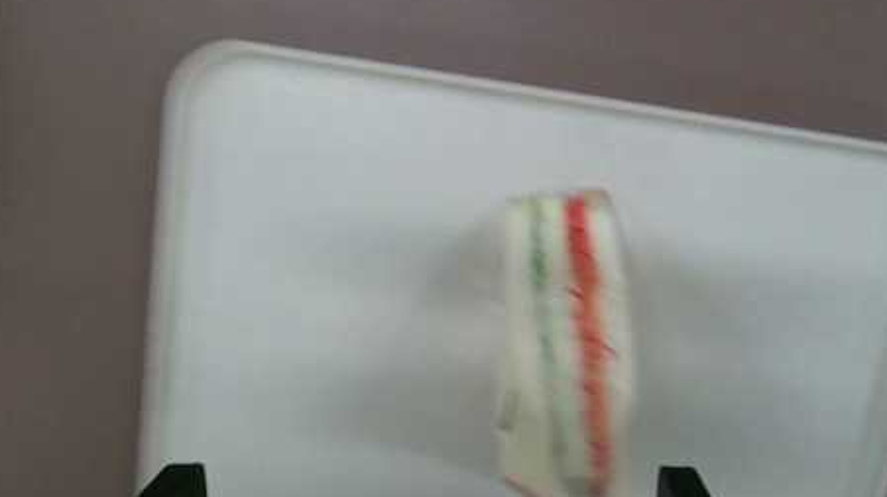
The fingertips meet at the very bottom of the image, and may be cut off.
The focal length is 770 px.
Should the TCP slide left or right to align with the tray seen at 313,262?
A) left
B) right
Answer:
A
